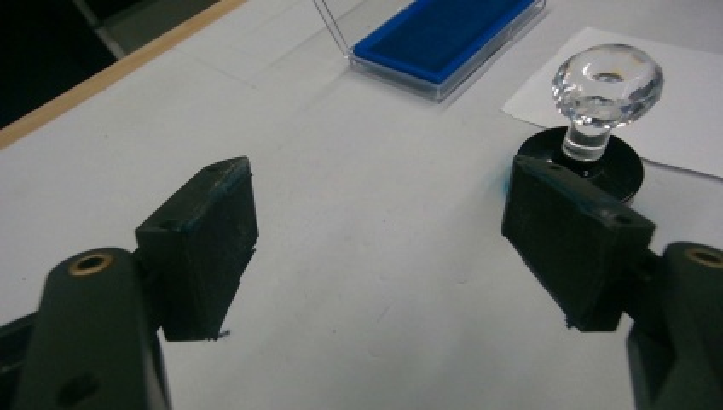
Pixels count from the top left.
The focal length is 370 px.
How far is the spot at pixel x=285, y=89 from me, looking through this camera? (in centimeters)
29.4 cm
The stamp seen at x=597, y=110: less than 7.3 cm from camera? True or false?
False
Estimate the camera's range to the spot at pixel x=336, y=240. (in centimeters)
19.4 cm
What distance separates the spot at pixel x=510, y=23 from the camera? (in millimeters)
266 mm
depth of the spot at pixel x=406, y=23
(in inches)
11.4 in
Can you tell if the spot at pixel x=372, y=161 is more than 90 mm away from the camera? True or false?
True
